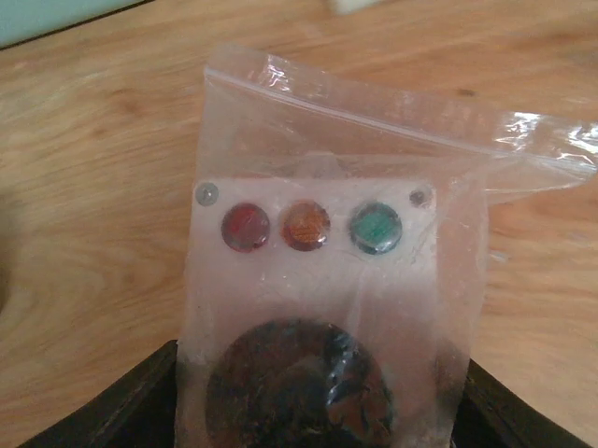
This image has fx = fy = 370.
The depth of the point at x=207, y=16 is 18 cm.
distance from the point at x=207, y=16 to the point at x=507, y=216 is roughly 16 cm
From the point at x=104, y=245 to the point at x=50, y=321 it is 4 cm.
In this image, the depth of the point at x=507, y=216 is roughly 13 cm.
Seen from the camera, the point at x=574, y=30 lies at a depth of 14 cm.
